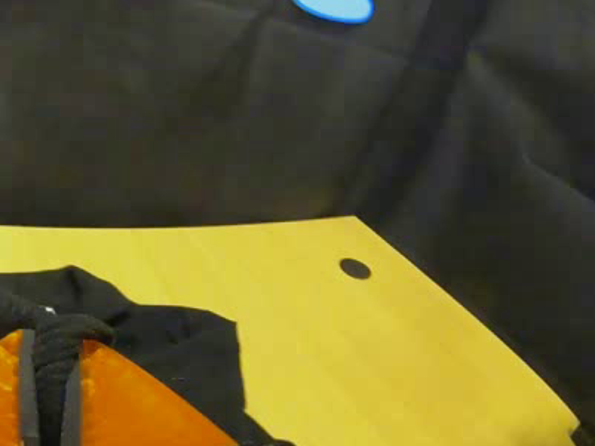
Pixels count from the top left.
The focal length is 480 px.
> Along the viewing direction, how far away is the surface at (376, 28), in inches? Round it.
30 in
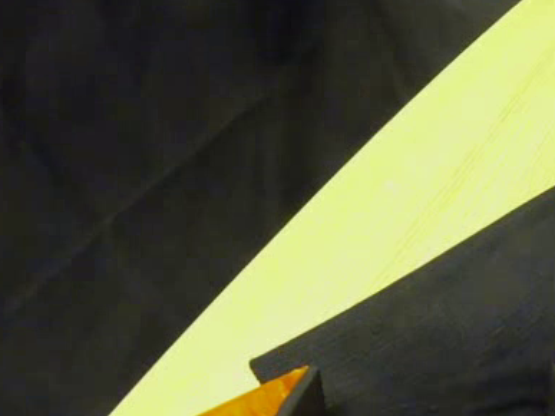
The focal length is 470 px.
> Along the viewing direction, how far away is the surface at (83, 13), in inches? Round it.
16 in
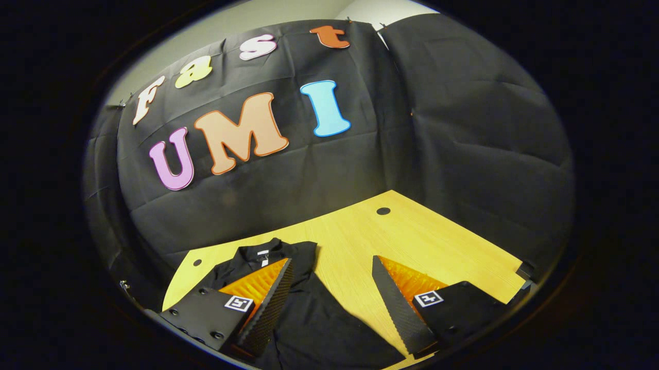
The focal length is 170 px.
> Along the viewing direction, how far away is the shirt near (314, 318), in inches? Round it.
10 in
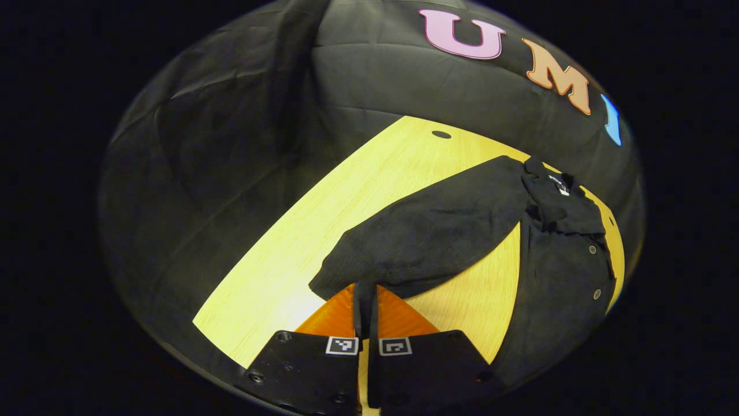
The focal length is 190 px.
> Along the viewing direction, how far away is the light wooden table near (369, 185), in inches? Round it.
9 in
